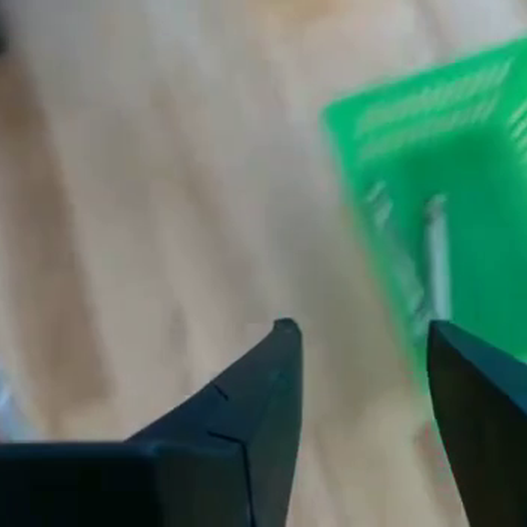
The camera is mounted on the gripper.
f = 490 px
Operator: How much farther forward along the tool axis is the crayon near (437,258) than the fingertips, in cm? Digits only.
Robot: 13.8
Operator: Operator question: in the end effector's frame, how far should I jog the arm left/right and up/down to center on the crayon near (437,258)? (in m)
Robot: 0.046 right; 0.033 down
